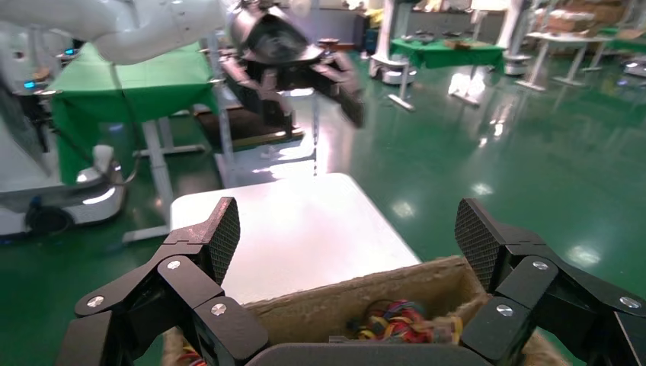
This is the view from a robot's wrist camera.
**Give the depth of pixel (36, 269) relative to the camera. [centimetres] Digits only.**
155.4

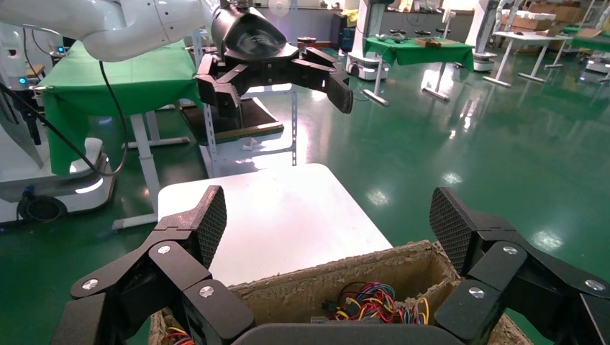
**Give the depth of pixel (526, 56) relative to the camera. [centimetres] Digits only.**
489.8

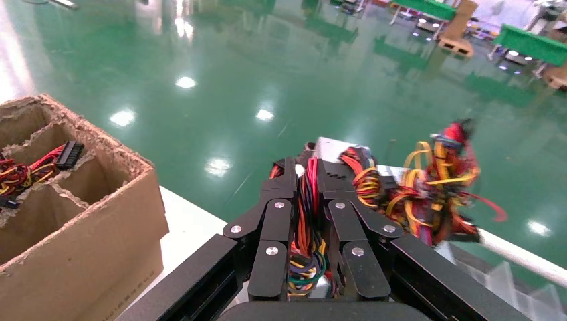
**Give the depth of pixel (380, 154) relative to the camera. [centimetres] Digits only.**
195.3

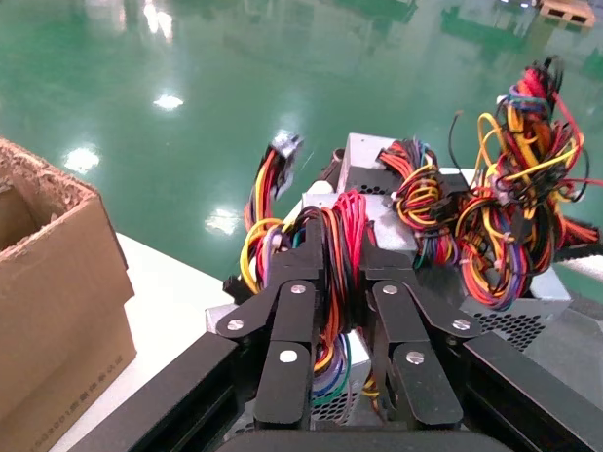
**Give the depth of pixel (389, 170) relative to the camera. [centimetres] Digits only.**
36.3

